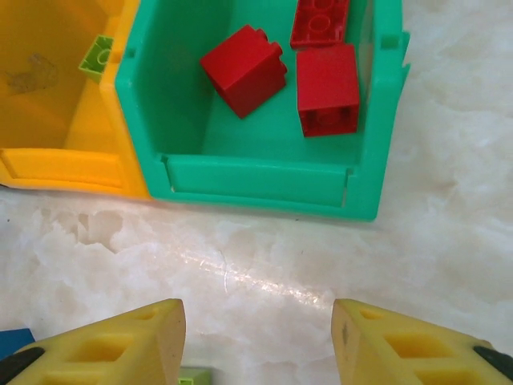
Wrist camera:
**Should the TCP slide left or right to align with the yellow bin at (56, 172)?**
Left

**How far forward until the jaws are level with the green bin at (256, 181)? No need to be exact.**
About 7 centimetres

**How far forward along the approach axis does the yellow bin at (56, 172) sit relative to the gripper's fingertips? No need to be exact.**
About 11 centimetres

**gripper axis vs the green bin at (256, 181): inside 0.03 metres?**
Yep

